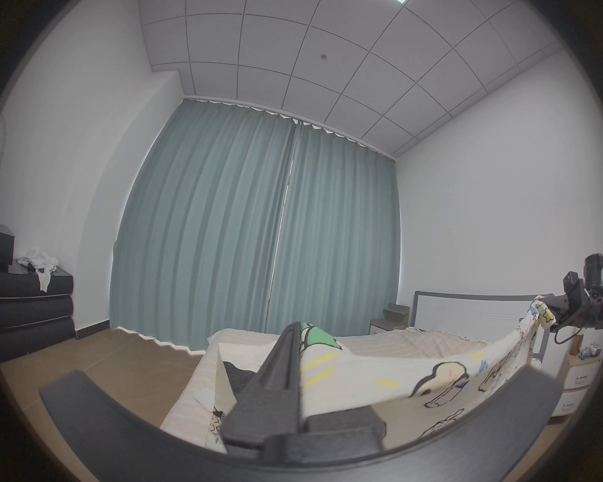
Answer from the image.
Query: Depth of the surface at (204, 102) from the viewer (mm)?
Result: about 1547 millimetres
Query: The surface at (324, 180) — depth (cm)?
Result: about 185.2 centimetres
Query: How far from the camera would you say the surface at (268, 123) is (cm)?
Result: about 175.5 centimetres
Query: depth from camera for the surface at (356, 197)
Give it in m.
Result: about 1.953 metres
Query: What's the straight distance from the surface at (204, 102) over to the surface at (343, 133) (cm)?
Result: about 196.6 centimetres
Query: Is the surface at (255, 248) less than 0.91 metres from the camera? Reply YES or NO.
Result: NO
